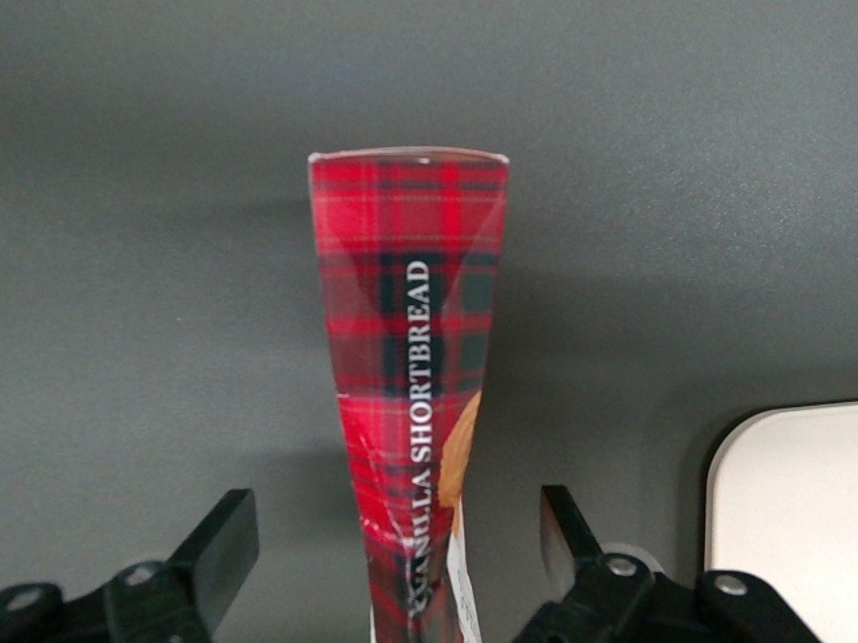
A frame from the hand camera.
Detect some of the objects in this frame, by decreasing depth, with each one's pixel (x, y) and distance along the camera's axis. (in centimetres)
- white plastic tray: [783, 486], 24.5 cm
- red plaid shortbread box: [408, 241], 9.5 cm

